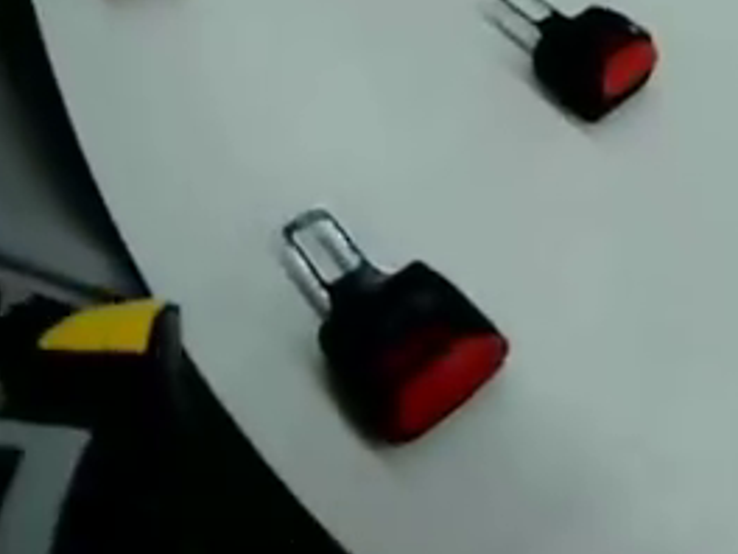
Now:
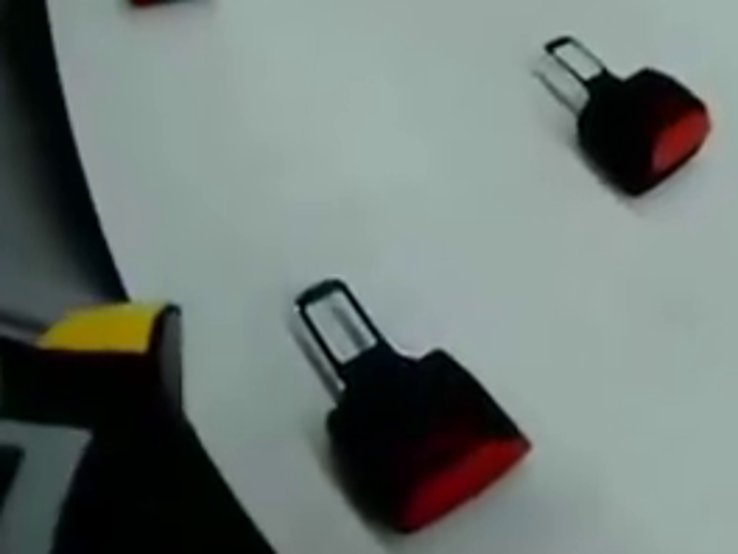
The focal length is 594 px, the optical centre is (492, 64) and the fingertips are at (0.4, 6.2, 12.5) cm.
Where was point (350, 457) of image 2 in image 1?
[341, 372]
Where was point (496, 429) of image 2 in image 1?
[476, 331]
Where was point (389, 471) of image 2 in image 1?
[378, 382]
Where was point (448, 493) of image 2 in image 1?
[435, 402]
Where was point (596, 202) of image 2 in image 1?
[553, 130]
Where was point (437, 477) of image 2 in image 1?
[423, 383]
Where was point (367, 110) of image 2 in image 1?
[336, 63]
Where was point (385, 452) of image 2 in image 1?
[373, 363]
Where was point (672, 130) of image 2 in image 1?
[621, 60]
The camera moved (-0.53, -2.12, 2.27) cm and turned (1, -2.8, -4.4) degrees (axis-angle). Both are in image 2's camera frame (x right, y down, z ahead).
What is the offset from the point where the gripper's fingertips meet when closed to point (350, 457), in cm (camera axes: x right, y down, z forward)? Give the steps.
Same point in image 1: (341, 372)
Lens distortion: too large to triangulate
Estimated depth ≈ 15.0 cm
Right of the camera ≈ -4.4 cm
Down from the camera ≈ 12.1 cm
Offset = (right, down, depth) − fingertips = (-4.4, 12.1, 15.0) − (0.4, 6.2, 12.5) = (-4.8, 5.9, 2.5) cm
Would the fingertips close on that exact spot? no
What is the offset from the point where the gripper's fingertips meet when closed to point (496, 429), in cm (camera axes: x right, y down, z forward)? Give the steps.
Same point in image 1: (476, 331)
Lens distortion: too large to triangulate
Estimated depth ≈ 15.3 cm
Right of the camera ≈ 0.1 cm
Down from the camera ≈ 10.9 cm
Offset = (right, down, depth) − fingertips = (0.1, 10.9, 15.3) − (0.4, 6.2, 12.5) = (-0.3, 4.7, 2.8) cm
Would the fingertips close on that exact spot? no
